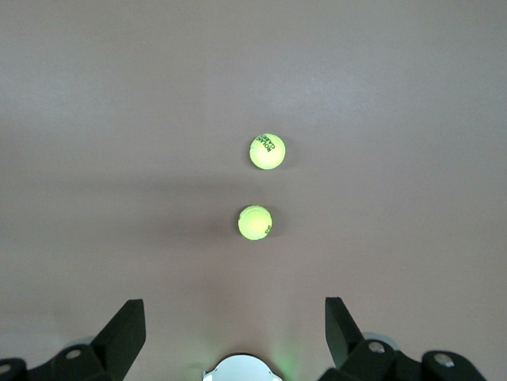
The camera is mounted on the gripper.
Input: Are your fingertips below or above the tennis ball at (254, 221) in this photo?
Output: Below
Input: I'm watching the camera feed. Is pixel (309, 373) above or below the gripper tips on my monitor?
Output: Below
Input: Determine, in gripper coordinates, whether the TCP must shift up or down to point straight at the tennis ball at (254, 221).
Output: Down
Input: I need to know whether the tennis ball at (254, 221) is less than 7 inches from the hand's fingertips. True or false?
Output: False
